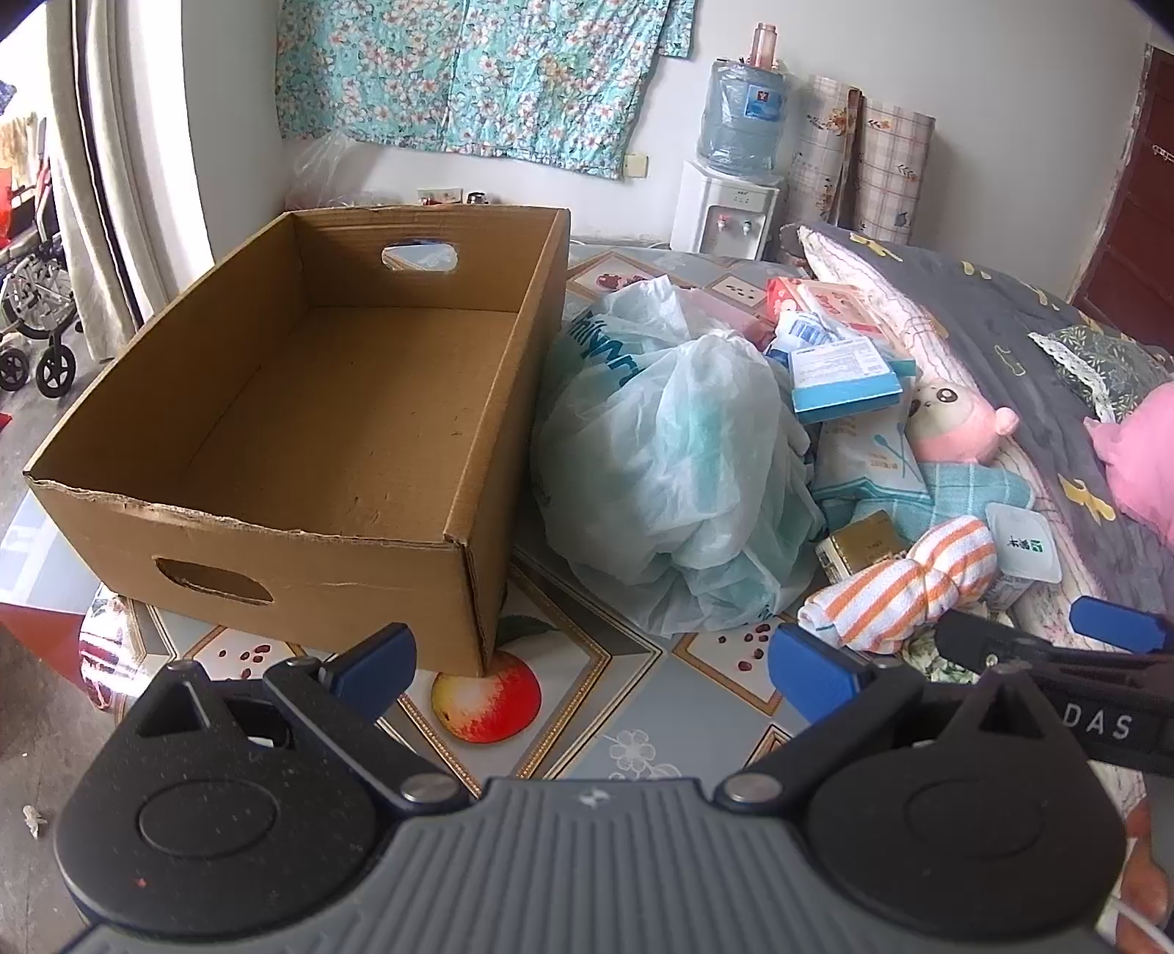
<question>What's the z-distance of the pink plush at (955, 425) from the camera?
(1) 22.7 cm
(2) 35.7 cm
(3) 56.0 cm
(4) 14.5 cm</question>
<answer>2</answer>
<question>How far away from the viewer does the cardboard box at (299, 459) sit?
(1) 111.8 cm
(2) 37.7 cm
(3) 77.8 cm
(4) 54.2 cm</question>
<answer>2</answer>
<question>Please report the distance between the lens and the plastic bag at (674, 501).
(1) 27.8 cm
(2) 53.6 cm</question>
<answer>1</answer>
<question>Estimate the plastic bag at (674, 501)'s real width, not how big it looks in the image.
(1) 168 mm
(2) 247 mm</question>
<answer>1</answer>
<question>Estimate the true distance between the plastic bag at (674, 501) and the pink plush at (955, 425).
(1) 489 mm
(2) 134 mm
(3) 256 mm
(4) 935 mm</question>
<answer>3</answer>
